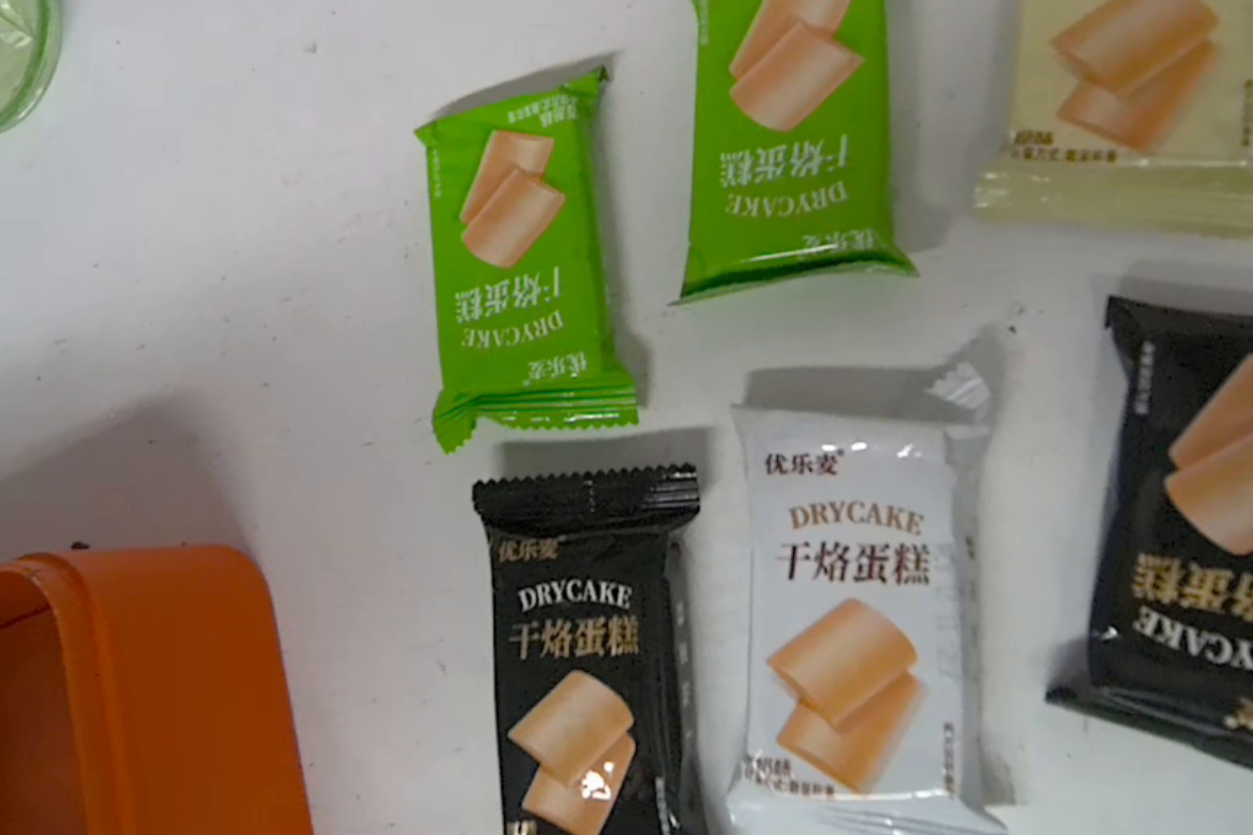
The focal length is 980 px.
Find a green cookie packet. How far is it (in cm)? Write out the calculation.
Location: (786, 15)
Endpoints: (696, 117), (889, 114)
Size in pixels = √((889 − 696)² + (117 − 114)²) = 193 px
Physical size ≈ 4.3 cm
Distance = focal length × physical size ÷ size in pixels = 980 × 4.3 ÷ 193 = 21.8 cm
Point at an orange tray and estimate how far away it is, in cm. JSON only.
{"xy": [89, 674], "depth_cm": 20.9}
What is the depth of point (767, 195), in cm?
21.5
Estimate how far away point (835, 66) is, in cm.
21.3
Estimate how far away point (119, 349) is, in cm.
29.4
